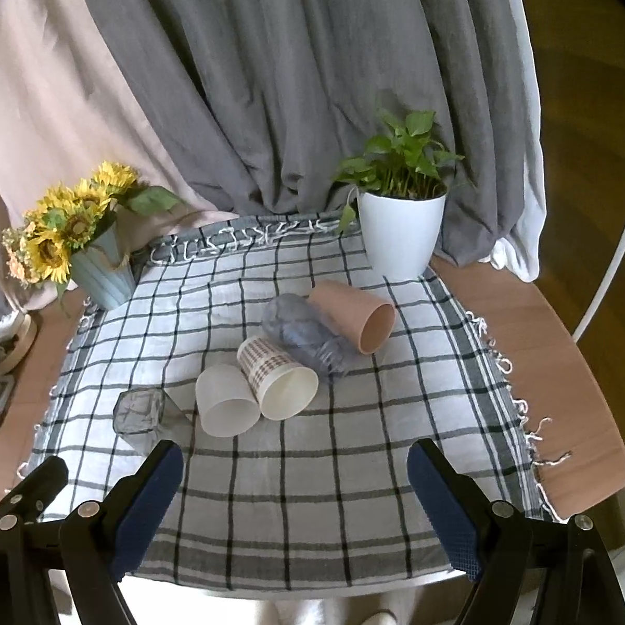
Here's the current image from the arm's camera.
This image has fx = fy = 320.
Which one would be bigger if you held them side by side, the white cup at 227,407 or the white plant pot at 400,231? Answer: white plant pot
To end up at the white plant pot at 400,231, should the patterned paper cup at 285,386 be nudged left or right? Answer: right
Does the patterned paper cup at 285,386 measure narrower than 2.9 cm? Answer: No.
As the frame is displayed, does the white cup at 227,407 sit down or up from the checked cloth at 308,501? Answer: up
Keeping the white plant pot at 400,231 where it is, which way must the white cup at 227,407 be moved to reach it, right or left? Answer: right
